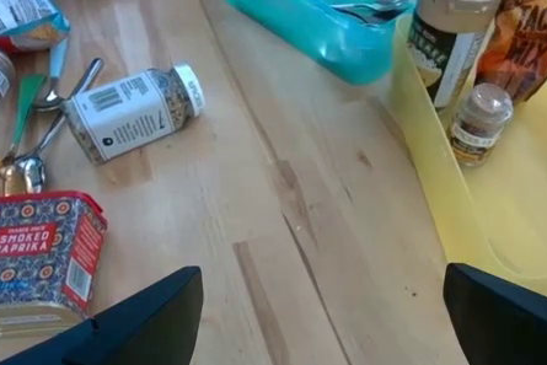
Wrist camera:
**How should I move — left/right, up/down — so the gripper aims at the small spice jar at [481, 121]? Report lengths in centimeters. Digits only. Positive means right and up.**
[12.6, 2.0]

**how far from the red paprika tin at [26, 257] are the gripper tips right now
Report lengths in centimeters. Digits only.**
21.4

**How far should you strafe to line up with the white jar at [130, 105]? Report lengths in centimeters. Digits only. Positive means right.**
-14.1

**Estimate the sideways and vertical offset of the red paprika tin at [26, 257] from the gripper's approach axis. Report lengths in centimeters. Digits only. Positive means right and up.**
[-17.2, -4.9]

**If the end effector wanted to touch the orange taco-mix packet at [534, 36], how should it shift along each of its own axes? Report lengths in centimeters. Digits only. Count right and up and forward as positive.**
[19.1, 8.3, 27.5]

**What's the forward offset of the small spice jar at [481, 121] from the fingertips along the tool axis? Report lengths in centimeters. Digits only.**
20.8

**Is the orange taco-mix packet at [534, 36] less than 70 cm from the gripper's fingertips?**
yep

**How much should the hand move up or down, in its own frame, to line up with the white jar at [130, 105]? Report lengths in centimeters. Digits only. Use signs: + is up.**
2.9

